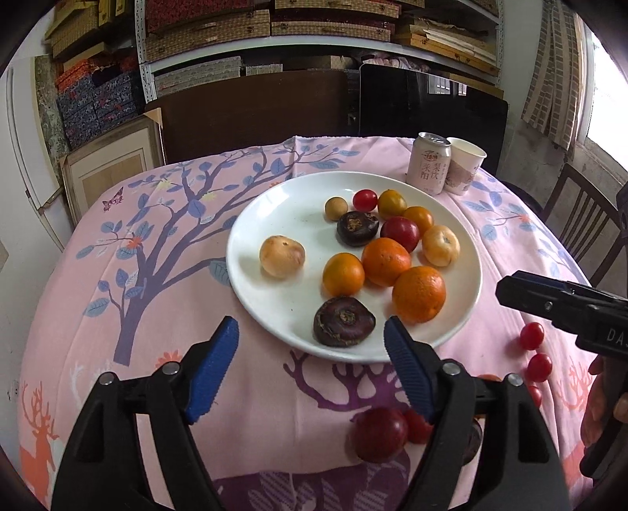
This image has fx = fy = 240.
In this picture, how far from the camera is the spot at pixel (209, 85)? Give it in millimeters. Around 747 mm.
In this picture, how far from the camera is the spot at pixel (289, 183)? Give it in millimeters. Around 297 mm.
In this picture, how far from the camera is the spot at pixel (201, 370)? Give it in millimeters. Around 70 mm.
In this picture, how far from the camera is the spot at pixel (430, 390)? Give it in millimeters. Around 63 mm.
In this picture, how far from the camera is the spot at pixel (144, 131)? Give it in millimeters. Around 739 mm.
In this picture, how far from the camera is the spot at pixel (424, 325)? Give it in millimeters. Around 182 mm.
